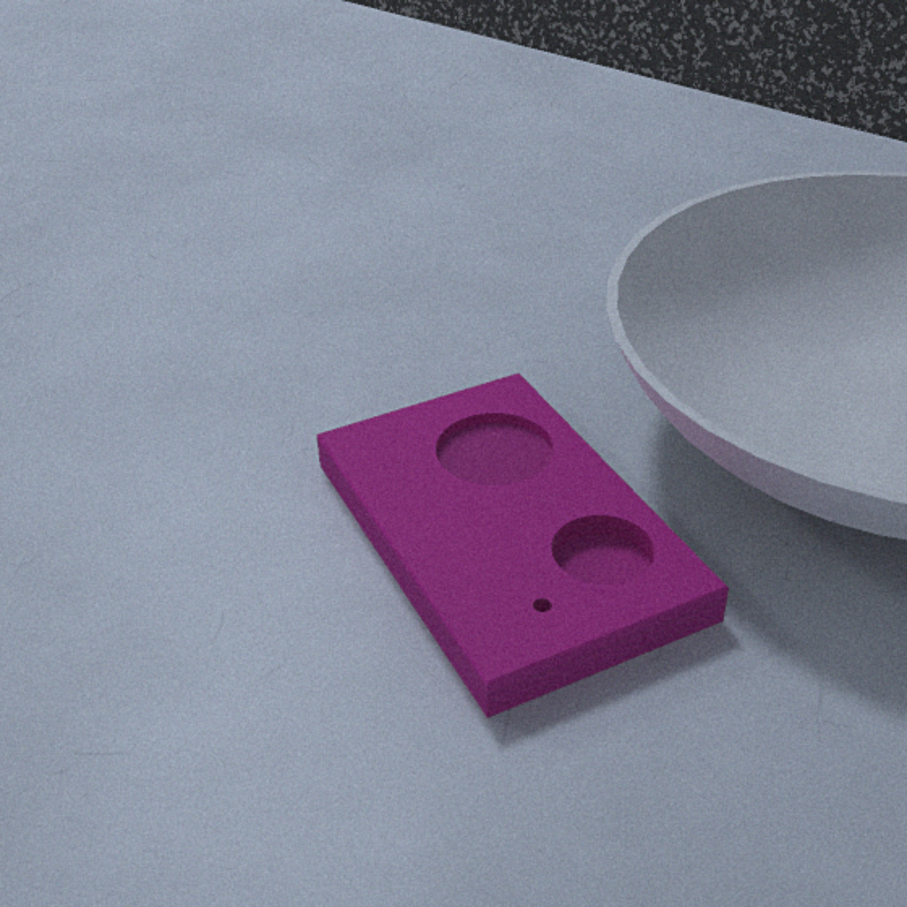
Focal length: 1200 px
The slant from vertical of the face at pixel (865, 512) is 30 degrees.
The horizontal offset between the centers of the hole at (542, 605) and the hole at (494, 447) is 62 mm.
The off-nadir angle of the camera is 52 degrees.
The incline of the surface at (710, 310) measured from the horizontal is 37 degrees.
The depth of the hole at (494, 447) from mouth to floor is 4 mm.
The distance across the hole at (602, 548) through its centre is 26 mm.
